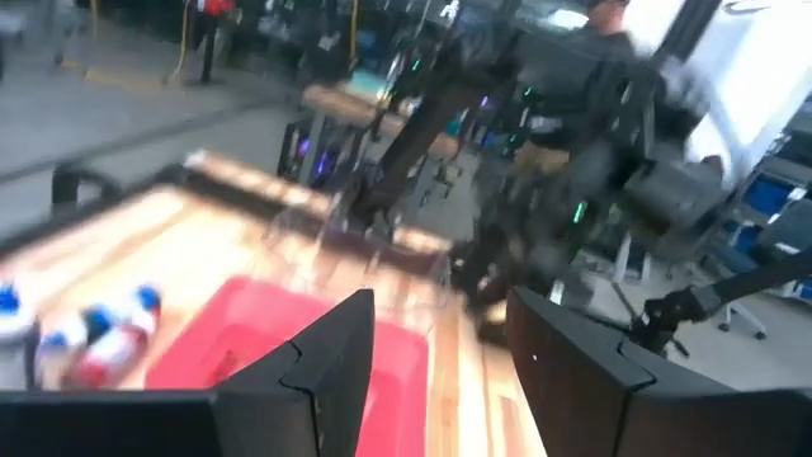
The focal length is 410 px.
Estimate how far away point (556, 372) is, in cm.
7.9
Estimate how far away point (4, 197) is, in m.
1.959
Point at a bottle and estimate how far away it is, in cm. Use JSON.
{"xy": [114, 354], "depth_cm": 39.6}
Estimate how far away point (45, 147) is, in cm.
247.4
